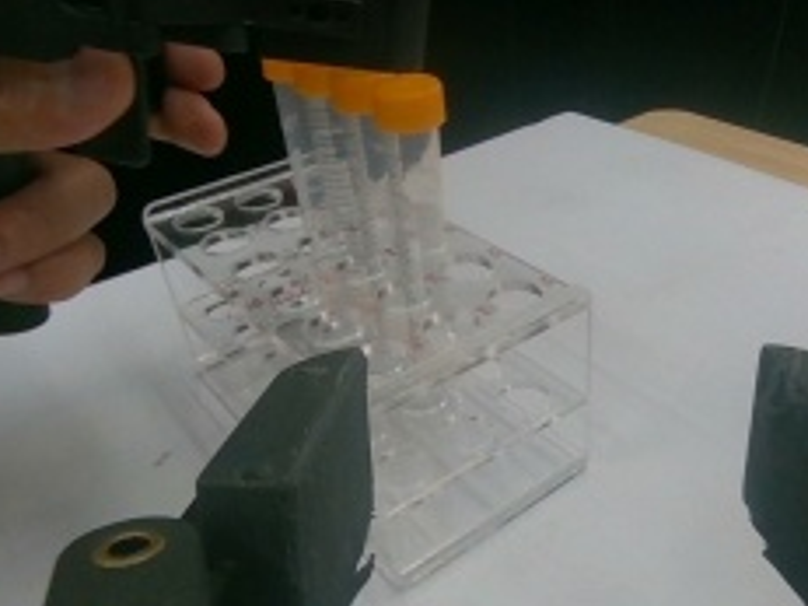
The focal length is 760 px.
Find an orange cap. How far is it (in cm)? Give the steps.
Position in the image: (410, 92)
Opposite edges: (376, 103), (442, 103)
Apparent size = 442 − 376 = 66 px
Actual size ≈ 1.9 cm
Distance = focal length × actual size ÷ apparent size = 760 × 1.9 ÷ 66 = 21.9 cm
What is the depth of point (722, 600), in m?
0.225
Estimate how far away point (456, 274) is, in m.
0.243
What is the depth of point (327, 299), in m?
0.234
